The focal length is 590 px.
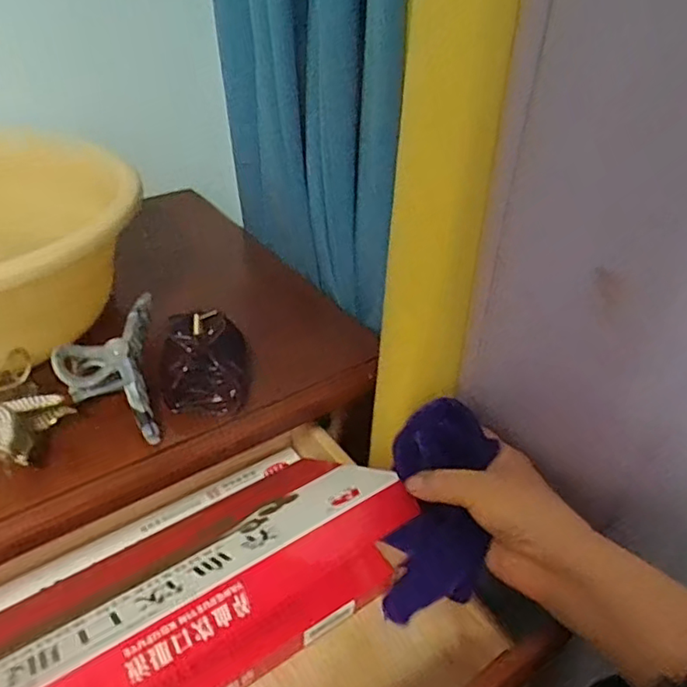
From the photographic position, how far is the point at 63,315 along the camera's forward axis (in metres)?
0.504

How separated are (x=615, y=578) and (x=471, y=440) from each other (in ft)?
0.394

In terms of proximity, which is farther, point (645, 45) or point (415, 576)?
point (415, 576)

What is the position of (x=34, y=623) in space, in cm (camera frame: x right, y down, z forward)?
(-23.1, 20.9, 44.1)

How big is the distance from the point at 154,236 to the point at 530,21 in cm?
45.8

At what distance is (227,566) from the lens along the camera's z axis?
0.356 m

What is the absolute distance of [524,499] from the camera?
35.9 cm

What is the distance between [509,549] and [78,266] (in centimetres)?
40.4

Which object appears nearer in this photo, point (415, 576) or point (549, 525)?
point (549, 525)

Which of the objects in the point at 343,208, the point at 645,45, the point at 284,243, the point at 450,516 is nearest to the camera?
the point at 645,45

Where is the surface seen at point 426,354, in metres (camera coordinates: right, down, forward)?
(0.056, 0.008, 0.398)

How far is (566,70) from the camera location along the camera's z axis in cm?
37.6

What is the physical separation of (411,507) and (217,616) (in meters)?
0.143

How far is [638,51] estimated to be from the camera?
0.322 m

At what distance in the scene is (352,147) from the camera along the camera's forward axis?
17.95 inches

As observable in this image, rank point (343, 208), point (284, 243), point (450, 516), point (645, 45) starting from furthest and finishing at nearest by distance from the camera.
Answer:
point (284, 243) → point (343, 208) → point (450, 516) → point (645, 45)

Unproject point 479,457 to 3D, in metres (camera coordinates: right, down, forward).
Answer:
(0.092, 0.077, 0.400)

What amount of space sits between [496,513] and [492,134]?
21.9 cm

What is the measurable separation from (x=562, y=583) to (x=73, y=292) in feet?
1.420

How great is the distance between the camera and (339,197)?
1.617ft

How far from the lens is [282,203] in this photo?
1.871 feet

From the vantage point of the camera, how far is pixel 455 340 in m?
0.408

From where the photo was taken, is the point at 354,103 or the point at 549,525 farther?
the point at 354,103
